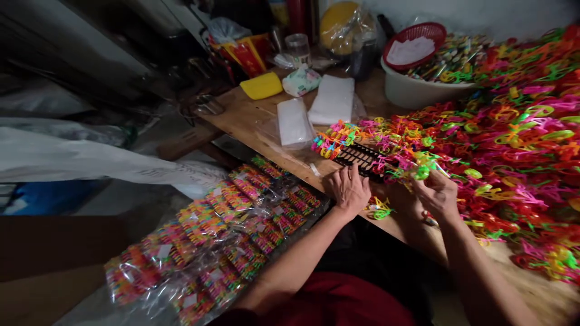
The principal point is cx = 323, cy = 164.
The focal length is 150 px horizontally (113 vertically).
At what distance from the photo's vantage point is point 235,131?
53.6 centimetres

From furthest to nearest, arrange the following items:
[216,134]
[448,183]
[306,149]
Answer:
[216,134] > [306,149] > [448,183]

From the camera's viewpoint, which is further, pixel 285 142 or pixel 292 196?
pixel 292 196

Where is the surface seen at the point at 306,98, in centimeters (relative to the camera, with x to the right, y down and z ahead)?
(-6.9, -34.6, 57.6)

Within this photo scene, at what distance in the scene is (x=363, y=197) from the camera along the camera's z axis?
324mm

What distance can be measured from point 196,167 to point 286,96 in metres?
0.561

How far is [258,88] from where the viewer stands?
56.4 centimetres

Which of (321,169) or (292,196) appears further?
(292,196)

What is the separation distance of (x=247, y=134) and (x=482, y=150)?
682 mm

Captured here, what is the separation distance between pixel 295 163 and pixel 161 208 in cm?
130.5

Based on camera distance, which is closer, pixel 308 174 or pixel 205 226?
pixel 308 174

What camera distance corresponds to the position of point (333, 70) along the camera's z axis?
660mm

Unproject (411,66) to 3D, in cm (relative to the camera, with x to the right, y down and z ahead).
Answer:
(22.9, -33.8, 38.1)

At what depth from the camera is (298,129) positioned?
489 mm

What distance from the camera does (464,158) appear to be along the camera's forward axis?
36.7 centimetres

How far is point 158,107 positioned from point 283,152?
2002 mm

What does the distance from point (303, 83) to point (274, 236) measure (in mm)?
955

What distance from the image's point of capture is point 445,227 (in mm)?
263

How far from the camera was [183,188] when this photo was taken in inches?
33.40

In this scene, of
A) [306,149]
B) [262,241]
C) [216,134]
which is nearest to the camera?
[306,149]

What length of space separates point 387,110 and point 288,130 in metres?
0.367

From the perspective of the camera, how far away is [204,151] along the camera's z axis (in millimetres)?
679

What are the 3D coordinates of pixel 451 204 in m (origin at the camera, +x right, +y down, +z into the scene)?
(0.230, 0.095, 0.263)
